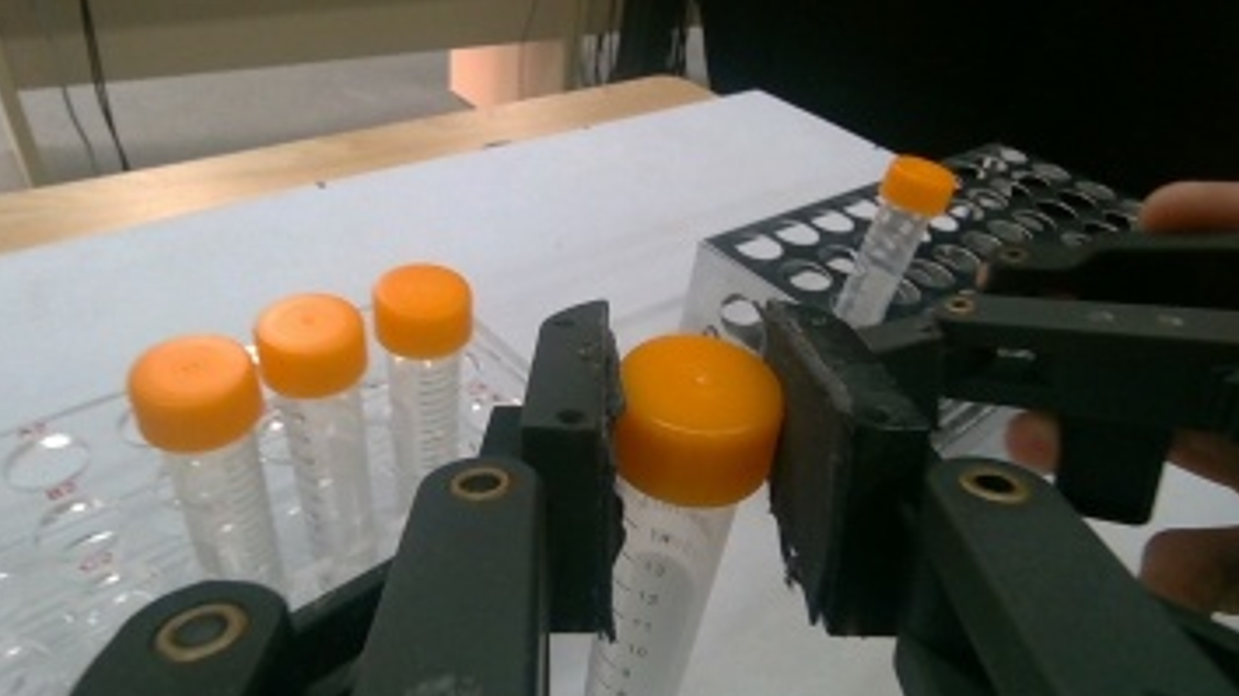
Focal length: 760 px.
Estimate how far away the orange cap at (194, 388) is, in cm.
14.5
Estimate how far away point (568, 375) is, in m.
0.086
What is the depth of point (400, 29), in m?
1.574
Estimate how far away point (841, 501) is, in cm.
7.6
